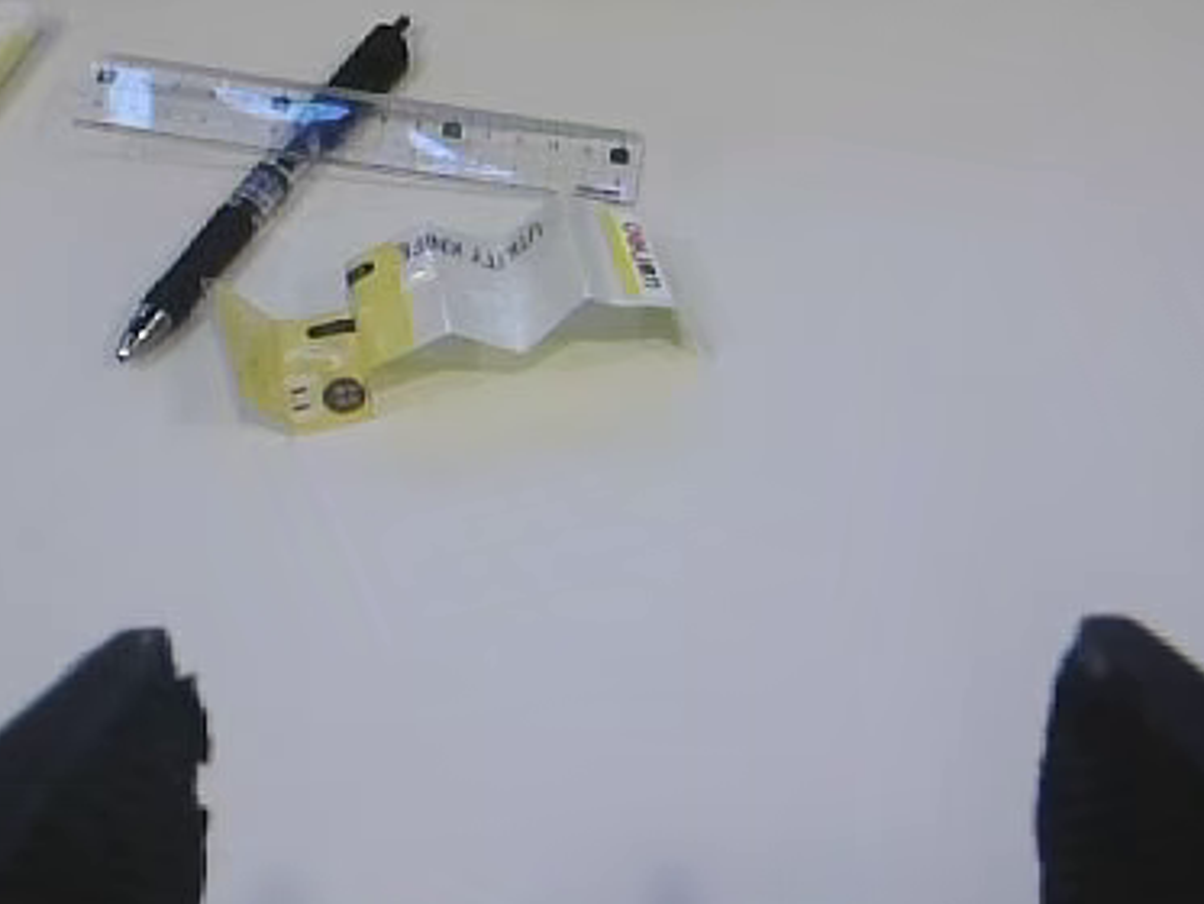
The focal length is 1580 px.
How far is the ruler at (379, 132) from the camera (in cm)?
48.5
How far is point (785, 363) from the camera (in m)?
0.420
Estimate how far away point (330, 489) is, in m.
0.395
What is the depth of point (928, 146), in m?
0.470
